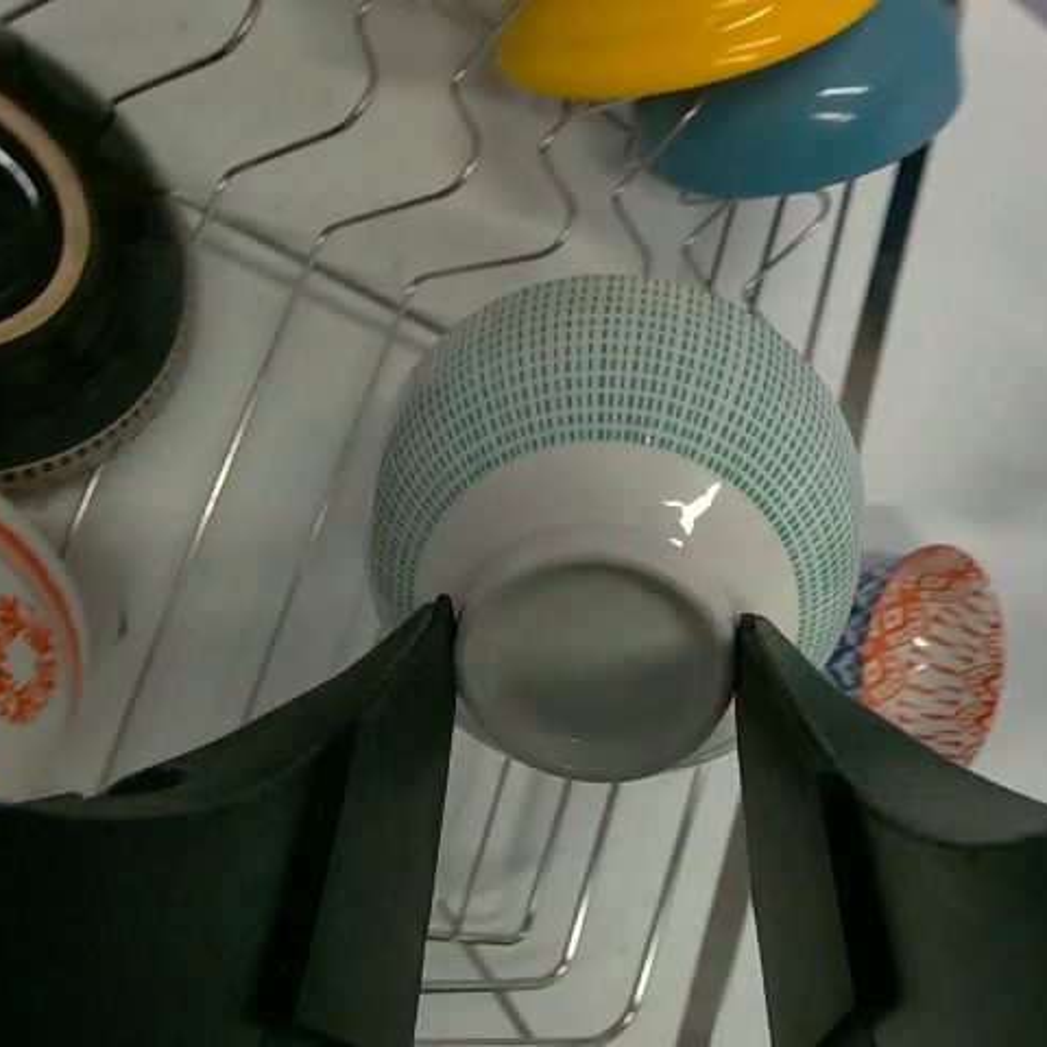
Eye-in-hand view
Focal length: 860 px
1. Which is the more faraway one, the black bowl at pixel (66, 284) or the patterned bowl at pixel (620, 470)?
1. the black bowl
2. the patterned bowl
1.
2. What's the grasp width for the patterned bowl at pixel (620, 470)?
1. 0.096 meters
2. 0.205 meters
1.
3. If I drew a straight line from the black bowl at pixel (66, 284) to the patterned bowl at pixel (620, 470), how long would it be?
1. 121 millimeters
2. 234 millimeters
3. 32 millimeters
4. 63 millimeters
1.
